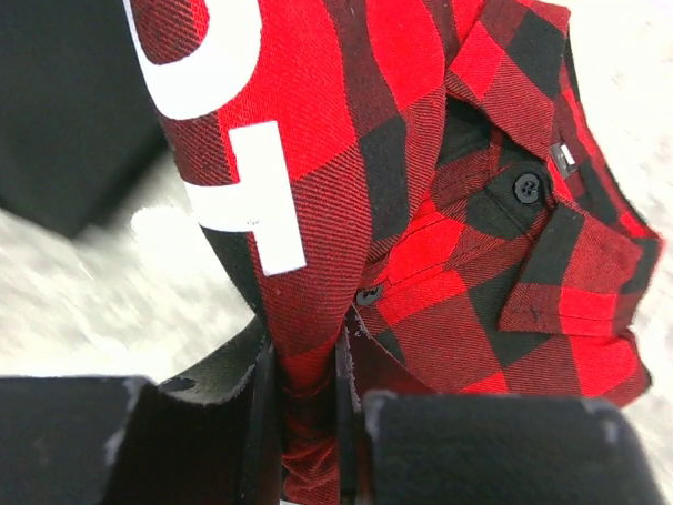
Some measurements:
> I want to know how far point x=638, y=408 is from point x=228, y=476.
1) 7.5 centimeters
2) 4.0 centimeters
3) 26.1 centimeters
4) 14.0 centimeters
3) 26.1 centimeters
> how far point x=642, y=21 from point x=23, y=198
1) 17.7 centimeters
2) 33.9 centimeters
2) 33.9 centimeters
> How far away does point x=29, y=180 sit from the point where this was shot?
1) 16.9 centimeters
2) 26.6 centimeters
1) 16.9 centimeters
> Checking: how far is point x=638, y=408 from my camera right now?
1) 23.9 centimeters
2) 37.6 centimeters
1) 23.9 centimeters
> How far back is point x=161, y=238 relative to point x=23, y=198, as seen by the camera?
1) 2.2 centimeters
2) 3.4 centimeters
2) 3.4 centimeters
> Tell me if point x=228, y=476 is farther away than point x=642, y=21.
1) No
2) Yes
1) No
> Estimate the distance from the camera to point x=204, y=394.
1) 1.7 centimeters
2) 0.9 centimeters
3) 3.5 centimeters
4) 6.9 centimeters
4) 6.9 centimeters
